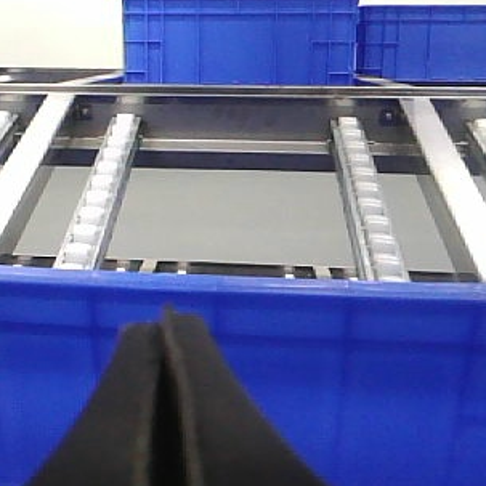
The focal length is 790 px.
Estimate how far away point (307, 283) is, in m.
0.43
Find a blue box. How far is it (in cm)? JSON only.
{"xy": [485, 417], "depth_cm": 44.4}
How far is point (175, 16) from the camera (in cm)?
145.4
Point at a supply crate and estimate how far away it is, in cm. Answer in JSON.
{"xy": [411, 44], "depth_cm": 174.7}
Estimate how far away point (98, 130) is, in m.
1.11
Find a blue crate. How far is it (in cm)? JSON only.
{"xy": [201, 40], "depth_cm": 146.1}
